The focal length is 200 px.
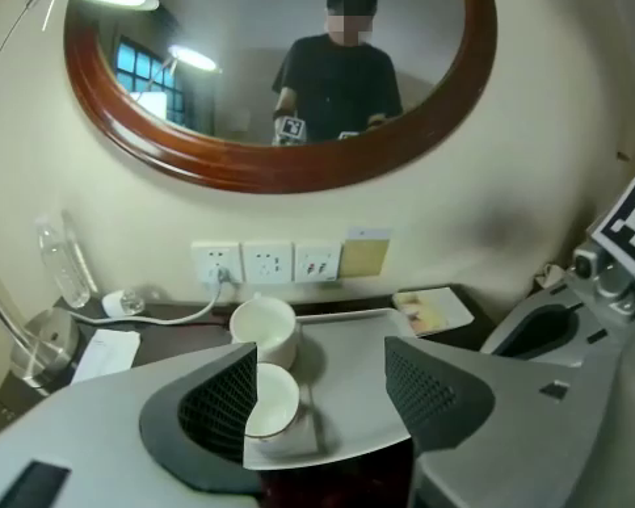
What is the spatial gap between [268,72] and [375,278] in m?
0.441

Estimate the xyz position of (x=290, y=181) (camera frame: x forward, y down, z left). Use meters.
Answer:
(0.280, -0.107, 0.040)

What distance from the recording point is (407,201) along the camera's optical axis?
35.8cm

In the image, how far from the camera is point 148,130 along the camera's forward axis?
0.658ft

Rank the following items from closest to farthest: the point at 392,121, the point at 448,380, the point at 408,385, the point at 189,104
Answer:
the point at 448,380 < the point at 408,385 < the point at 189,104 < the point at 392,121

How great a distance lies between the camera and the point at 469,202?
1.257ft

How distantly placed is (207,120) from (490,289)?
3.134ft

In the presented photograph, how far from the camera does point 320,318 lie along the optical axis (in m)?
0.368

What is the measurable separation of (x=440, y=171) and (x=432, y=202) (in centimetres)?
6.7

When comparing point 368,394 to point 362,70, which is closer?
point 362,70

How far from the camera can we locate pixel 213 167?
0.812ft

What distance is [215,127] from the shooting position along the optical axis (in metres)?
0.231

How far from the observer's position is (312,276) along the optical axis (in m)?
0.406

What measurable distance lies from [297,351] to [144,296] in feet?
1.223

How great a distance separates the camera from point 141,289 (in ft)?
1.180

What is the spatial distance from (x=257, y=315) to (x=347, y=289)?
0.243 metres

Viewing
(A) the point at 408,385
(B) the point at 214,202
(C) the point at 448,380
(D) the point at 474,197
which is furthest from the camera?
(D) the point at 474,197

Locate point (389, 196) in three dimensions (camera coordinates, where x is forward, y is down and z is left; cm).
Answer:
(34.6, -10.7, -13.3)

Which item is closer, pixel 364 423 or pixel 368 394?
pixel 364 423

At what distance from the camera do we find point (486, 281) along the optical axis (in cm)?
57.1

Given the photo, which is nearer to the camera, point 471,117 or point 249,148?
point 249,148

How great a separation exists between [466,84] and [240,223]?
18.79 inches

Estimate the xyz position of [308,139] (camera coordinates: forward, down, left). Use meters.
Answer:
(0.260, -0.166, 0.013)
